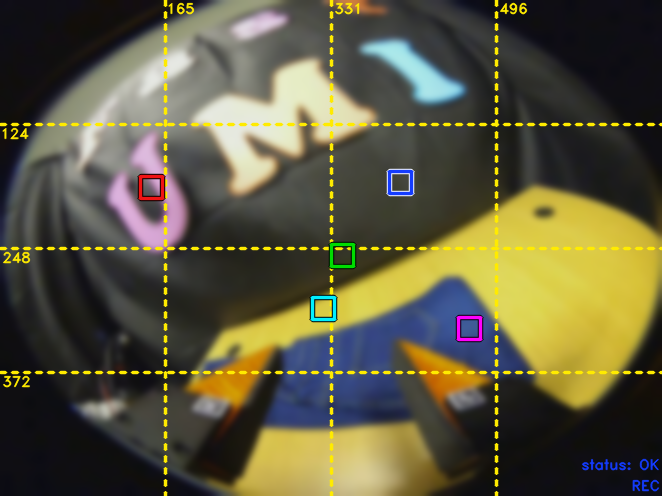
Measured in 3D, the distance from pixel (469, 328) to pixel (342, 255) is 348 millimeters.
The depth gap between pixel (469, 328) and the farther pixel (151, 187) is 175 millimeters.
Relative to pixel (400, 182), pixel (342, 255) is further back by 70 millimeters.
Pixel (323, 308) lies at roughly 517 millimeters from the camera.
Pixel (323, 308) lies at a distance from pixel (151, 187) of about 566 millimeters.
